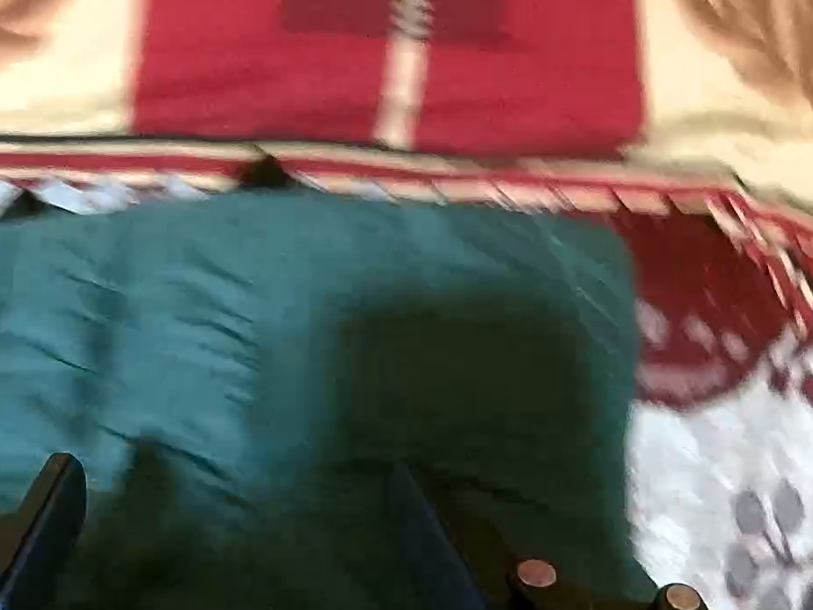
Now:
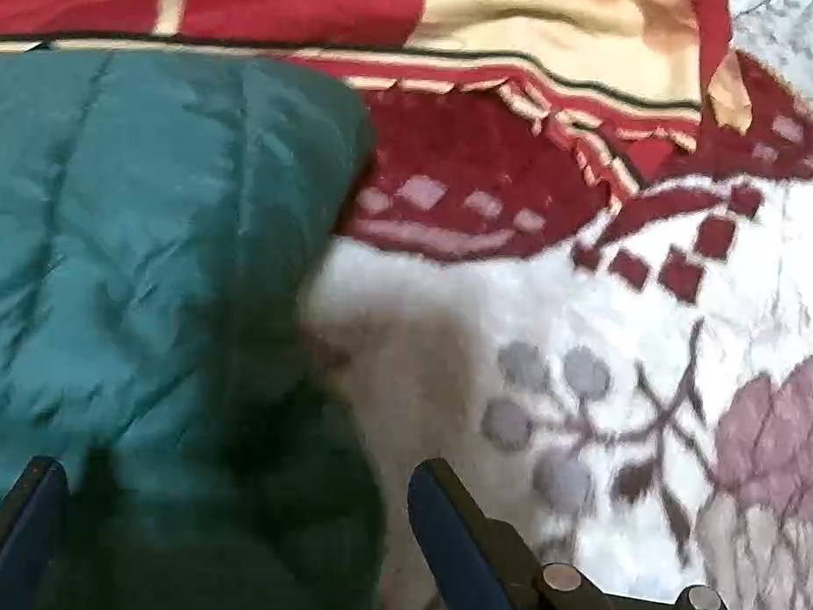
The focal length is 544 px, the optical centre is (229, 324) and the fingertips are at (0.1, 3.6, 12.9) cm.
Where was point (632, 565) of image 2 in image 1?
out of view
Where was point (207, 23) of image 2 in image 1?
[431, 135]
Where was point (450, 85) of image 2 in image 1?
[667, 207]
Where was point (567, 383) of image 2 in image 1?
[775, 520]
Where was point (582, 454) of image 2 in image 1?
[785, 585]
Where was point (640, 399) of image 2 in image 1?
out of view
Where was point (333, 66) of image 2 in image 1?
[559, 186]
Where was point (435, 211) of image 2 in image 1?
[663, 346]
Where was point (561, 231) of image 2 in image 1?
[759, 355]
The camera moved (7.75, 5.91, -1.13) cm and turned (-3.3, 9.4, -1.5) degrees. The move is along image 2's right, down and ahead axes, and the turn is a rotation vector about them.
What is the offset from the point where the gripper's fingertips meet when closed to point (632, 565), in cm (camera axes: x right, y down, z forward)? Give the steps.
In image 1: out of view, so can't triangulate
Estimated depth ~ 13.6 cm
Right of the camera ~ 13.9 cm
Down from the camera ~ 8.4 cm
From the fingertips = (right, down, depth) - fingertips = (13.9, 8.4, 13.6) - (0.1, 3.6, 12.9) = (13.8, 4.8, 0.7) cm
Between the fingers? no
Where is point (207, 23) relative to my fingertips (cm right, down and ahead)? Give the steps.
In image 1: (431, 135)
Lens distortion: too large to triangulate
Estimated depth ~ 27.1 cm
Right of the camera ~ -1.3 cm
Down from the camera ~ -16.9 cm
From the fingertips = (right, down, depth) - fingertips = (-1.3, -16.9, 27.1) - (0.1, 3.6, 12.9) = (-1.4, -20.5, 14.2) cm
Between the fingers? no
